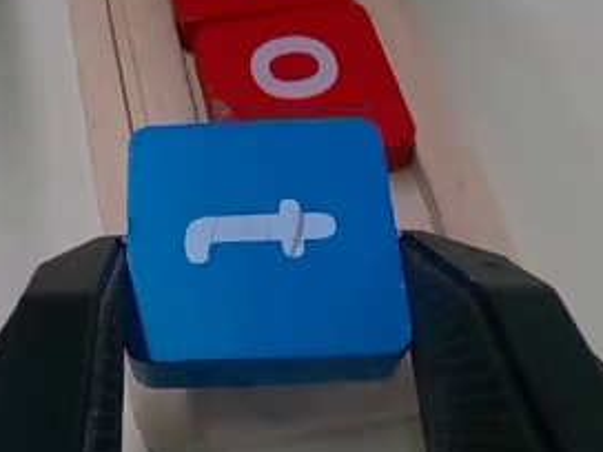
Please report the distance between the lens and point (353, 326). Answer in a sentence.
From the viewpoint of this photo, point (353, 326) is 94mm away.
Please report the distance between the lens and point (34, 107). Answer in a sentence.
From the viewpoint of this photo, point (34, 107) is 156mm away.
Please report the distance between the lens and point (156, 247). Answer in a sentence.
From the viewpoint of this photo, point (156, 247) is 97mm away.
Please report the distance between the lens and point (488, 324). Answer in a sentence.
From the viewpoint of this photo, point (488, 324) is 78mm away.
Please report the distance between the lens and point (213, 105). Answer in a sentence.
From the viewpoint of this photo, point (213, 105) is 146mm away.
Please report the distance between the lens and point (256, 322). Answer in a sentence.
From the viewpoint of this photo, point (256, 322) is 93mm away.
